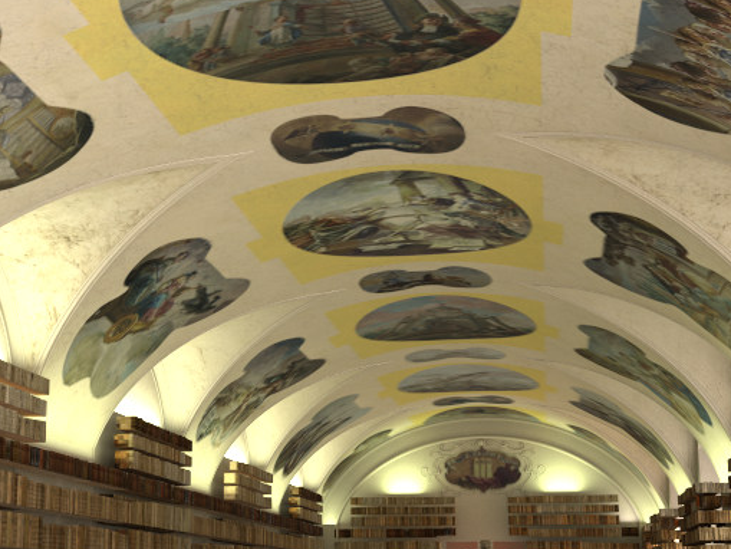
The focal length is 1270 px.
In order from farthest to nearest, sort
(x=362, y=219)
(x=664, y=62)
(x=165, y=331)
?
(x=165, y=331)
(x=362, y=219)
(x=664, y=62)

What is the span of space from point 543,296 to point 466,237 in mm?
3738

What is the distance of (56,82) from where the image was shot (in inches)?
509

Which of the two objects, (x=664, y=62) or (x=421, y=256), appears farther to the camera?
(x=421, y=256)

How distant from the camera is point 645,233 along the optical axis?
58.7 ft

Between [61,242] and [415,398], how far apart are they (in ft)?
70.0

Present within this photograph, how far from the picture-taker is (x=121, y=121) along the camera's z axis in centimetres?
1430

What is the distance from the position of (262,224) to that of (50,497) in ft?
16.7

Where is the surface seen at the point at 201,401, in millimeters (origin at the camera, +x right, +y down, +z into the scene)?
(-3325, 2587, 25673)

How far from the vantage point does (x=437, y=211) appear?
64.3 ft

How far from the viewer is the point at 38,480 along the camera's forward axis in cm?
1885

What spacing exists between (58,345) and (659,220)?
8587 mm

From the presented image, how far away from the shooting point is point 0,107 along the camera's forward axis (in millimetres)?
12831

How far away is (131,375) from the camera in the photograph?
2156 cm

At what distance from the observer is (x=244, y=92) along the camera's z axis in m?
14.5

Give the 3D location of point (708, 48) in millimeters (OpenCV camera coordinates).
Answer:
(3024, -2004, 11758)

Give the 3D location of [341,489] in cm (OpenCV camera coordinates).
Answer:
(-83, 722, 4279)

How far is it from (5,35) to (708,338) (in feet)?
42.8

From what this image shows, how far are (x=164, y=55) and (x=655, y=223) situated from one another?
7.33m

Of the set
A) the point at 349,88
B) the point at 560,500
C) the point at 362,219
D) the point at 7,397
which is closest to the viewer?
the point at 349,88

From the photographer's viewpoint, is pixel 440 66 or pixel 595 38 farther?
pixel 440 66

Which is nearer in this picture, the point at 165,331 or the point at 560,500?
the point at 165,331

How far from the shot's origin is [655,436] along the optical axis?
107ft
